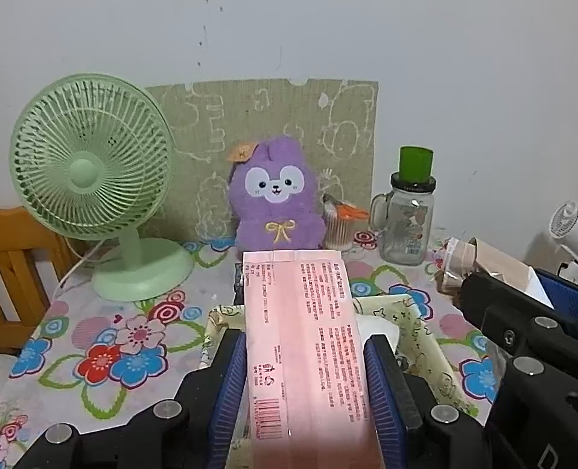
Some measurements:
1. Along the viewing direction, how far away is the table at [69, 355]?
Close to 0.40 m.
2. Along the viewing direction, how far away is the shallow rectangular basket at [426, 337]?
Close to 0.30 m.
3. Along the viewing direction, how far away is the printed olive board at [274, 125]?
Close to 0.61 m.
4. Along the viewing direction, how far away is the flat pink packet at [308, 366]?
Close to 0.11 m.
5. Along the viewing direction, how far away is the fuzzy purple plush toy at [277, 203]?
Close to 0.55 m.
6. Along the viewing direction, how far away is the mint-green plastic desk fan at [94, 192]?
Close to 0.39 m.
